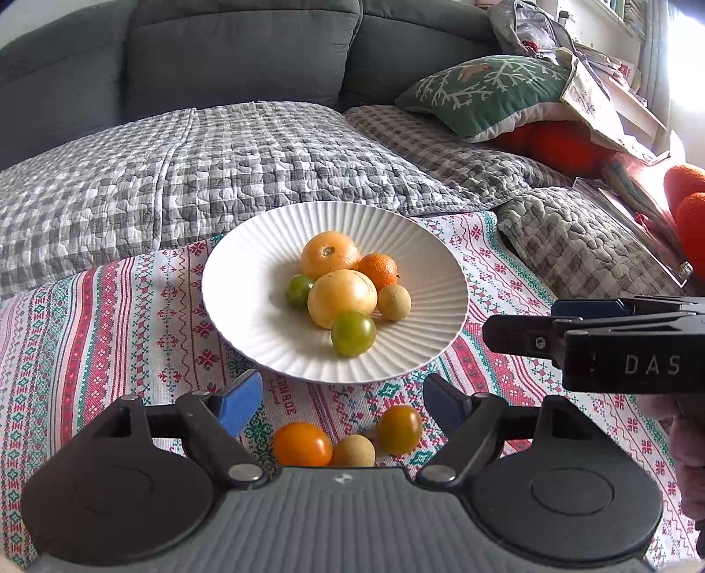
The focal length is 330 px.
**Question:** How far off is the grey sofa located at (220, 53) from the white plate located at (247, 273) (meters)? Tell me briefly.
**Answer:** 0.655 m or so.

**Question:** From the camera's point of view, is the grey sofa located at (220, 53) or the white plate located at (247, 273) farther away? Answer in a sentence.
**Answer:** It would be the grey sofa.

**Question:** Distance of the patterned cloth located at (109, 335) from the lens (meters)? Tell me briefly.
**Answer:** About 0.229 m from the camera.

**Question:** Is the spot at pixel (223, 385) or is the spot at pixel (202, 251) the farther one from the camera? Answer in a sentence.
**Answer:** My answer is the spot at pixel (202, 251).

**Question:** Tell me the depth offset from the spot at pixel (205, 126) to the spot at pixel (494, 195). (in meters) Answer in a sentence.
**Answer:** I'd say -0.134 m.

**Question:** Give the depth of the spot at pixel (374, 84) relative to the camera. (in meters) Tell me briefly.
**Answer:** Looks like 0.703 m.

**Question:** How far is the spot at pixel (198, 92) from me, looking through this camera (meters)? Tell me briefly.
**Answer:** Around 0.595 m.

